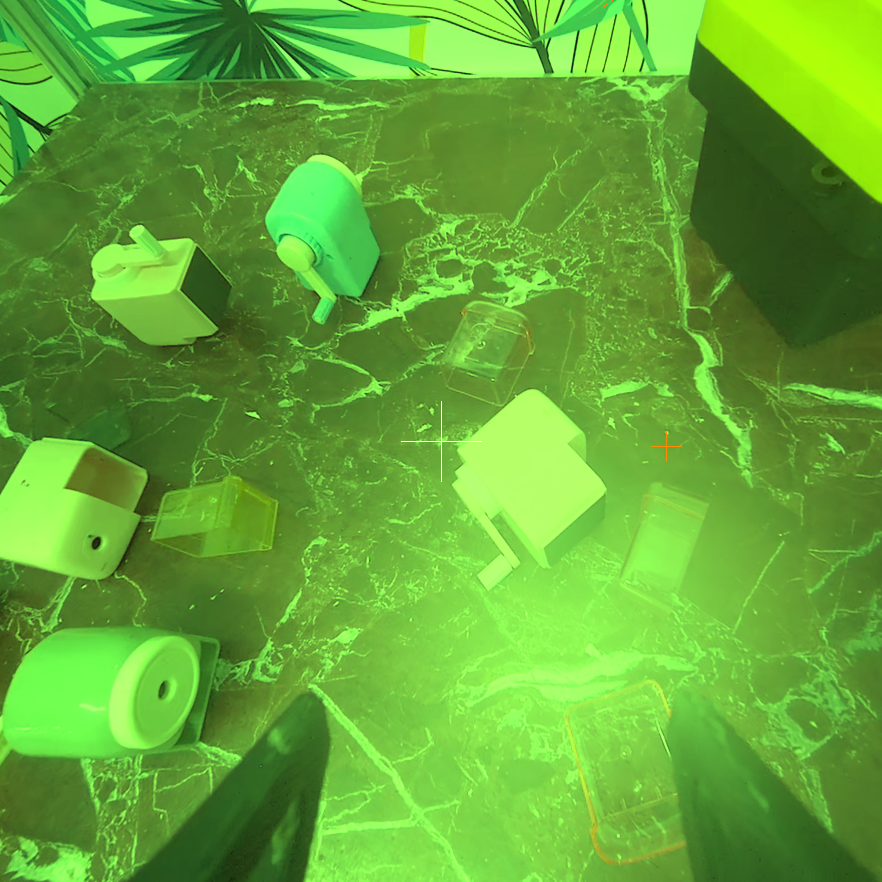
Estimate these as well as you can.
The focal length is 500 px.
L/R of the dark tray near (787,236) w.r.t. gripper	right
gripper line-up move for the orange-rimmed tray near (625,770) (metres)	right: 0.068; down: 0.175
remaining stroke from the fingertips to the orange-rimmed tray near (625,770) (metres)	0.097
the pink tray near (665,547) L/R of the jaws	right
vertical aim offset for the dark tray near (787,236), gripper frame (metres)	up: 0.054
